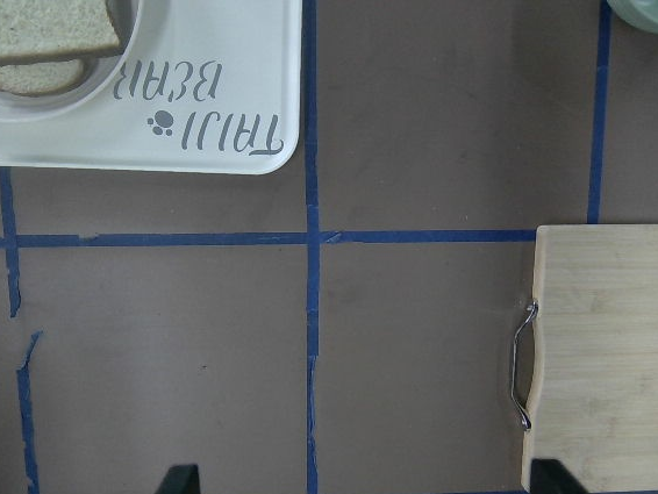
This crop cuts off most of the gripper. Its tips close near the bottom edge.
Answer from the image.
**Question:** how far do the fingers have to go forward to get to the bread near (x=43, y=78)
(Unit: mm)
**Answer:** The bread near (x=43, y=78): 252 millimeters.

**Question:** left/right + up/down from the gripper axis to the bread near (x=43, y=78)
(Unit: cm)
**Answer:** It's 21.7 centimeters to the left and 18.3 centimeters up in the gripper's frame.

